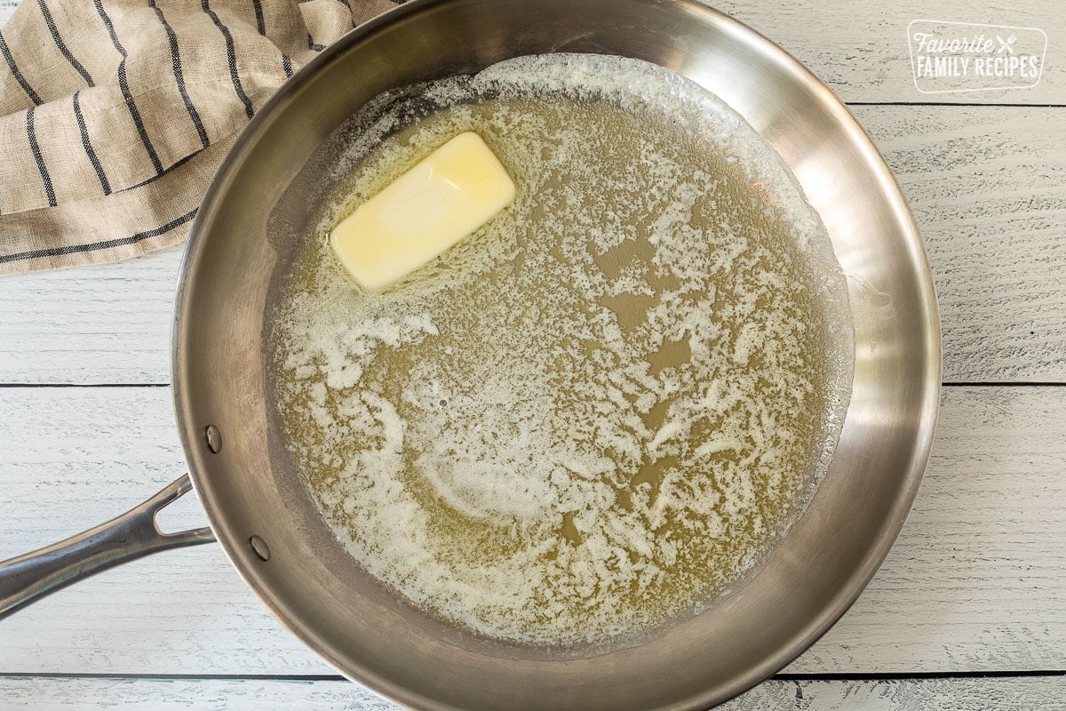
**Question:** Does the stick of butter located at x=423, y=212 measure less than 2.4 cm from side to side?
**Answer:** no

